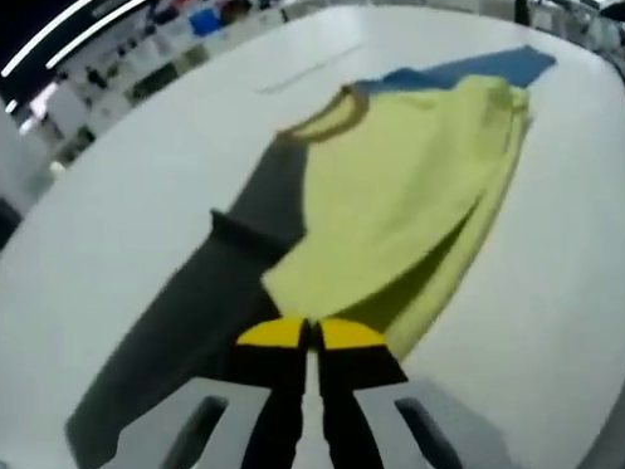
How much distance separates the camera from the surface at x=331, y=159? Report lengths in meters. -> approx. 0.254 m
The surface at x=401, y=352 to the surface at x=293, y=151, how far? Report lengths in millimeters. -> approx. 222 mm
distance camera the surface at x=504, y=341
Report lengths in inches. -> approx. 4.9 in
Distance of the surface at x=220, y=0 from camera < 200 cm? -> no
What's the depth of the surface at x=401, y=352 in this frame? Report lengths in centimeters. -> approx. 14.0 cm
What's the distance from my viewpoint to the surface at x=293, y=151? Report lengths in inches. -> approx. 10.9 in
